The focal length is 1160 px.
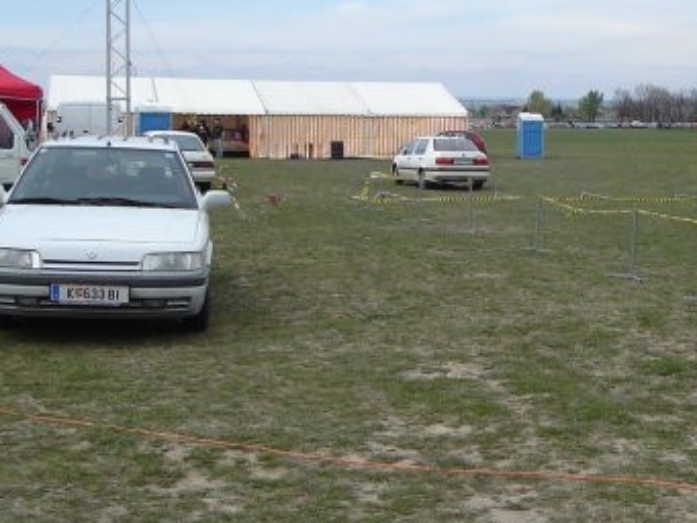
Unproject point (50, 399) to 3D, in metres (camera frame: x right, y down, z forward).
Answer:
(-1.85, 0.85, 7.51)

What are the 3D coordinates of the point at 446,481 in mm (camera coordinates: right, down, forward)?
(495, 1099, 5883)

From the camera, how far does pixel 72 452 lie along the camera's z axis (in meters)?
6.38

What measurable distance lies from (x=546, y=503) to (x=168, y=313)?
4.28 m

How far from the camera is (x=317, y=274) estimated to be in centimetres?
1326

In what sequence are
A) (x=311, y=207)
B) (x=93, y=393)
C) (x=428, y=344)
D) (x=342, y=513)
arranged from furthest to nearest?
(x=311, y=207) > (x=428, y=344) > (x=93, y=393) > (x=342, y=513)

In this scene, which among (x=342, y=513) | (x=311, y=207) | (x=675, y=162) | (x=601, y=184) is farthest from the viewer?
(x=675, y=162)

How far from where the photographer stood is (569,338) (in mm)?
9472

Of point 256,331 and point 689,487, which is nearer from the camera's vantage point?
point 689,487

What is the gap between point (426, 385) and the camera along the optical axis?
313 inches

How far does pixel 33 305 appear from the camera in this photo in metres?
8.89

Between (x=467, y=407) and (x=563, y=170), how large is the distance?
3460 cm

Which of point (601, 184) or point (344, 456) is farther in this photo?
point (601, 184)

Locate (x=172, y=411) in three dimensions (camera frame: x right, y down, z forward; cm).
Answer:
(-106, 91, 724)

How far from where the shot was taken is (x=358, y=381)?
8.07 metres

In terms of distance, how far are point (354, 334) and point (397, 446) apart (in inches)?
129

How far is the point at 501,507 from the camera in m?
5.48

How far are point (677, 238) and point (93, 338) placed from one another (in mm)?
10326

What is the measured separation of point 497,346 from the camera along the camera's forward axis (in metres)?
9.20

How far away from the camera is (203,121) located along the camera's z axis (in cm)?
5440

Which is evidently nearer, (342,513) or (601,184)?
(342,513)

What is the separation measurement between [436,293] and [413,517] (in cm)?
660

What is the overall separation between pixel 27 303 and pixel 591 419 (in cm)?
433
